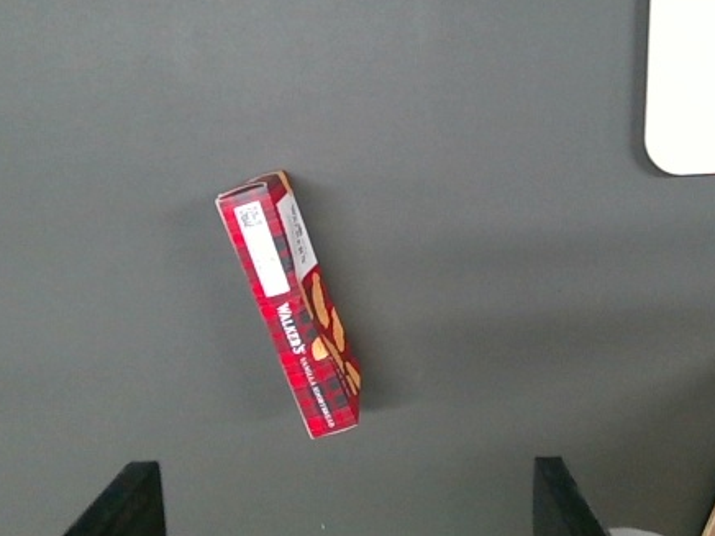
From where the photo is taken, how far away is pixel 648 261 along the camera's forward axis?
1.884 ft

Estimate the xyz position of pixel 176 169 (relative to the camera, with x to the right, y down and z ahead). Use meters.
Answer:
(-0.162, -0.088, 0.577)

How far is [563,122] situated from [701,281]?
201 mm

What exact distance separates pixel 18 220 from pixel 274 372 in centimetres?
27.4

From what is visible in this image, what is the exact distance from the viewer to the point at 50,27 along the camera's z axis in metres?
0.549

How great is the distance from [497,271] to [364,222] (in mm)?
131

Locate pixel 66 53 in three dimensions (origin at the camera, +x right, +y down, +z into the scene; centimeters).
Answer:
(-24.9, -18.5, 55.4)

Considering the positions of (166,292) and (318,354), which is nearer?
(318,354)

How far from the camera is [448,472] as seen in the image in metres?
0.645

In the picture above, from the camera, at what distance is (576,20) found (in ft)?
1.712

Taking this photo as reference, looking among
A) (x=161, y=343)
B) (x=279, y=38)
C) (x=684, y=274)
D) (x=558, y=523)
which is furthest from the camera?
(x=161, y=343)

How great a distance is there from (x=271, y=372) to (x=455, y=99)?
12.23 inches

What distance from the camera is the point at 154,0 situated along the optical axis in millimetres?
538

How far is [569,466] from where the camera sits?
0.636 metres

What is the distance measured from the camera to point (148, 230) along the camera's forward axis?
0.594 metres

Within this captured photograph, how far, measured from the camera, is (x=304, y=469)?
0.653 m

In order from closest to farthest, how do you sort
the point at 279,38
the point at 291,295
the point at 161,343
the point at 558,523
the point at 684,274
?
the point at 558,523, the point at 291,295, the point at 279,38, the point at 684,274, the point at 161,343

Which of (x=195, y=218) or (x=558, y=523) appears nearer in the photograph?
(x=558, y=523)

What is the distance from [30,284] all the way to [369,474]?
0.378 m

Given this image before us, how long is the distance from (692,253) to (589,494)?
0.267m

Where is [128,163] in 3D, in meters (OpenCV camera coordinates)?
(-0.204, -0.094, 0.578)

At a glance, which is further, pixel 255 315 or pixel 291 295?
pixel 255 315

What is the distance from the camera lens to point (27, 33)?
55.2 centimetres
